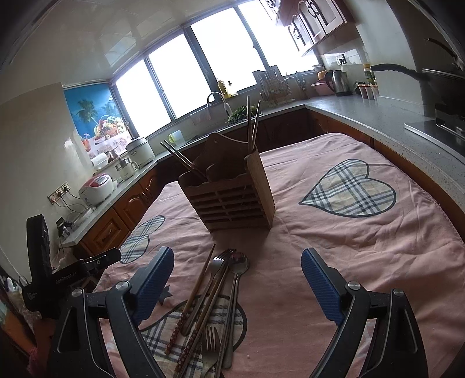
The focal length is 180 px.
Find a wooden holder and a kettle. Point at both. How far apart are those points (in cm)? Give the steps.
Wooden holder: pixel (236, 197), depth ≈ 30.8 cm
Kettle: pixel (341, 87), depth ≈ 102.1 cm
Difference across the image ≈ 120.8 cm
Depth difference = 102.1 - 30.8 = 71.3 cm
Distance = √(difference across the image² + depth difference²) = √(120.8² + 71.3²) = 140.3 cm
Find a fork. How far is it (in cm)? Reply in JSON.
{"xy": [210, 344], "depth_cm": 17.4}
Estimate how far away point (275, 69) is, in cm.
138.6
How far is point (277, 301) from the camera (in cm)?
19.8
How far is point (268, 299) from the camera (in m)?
0.21
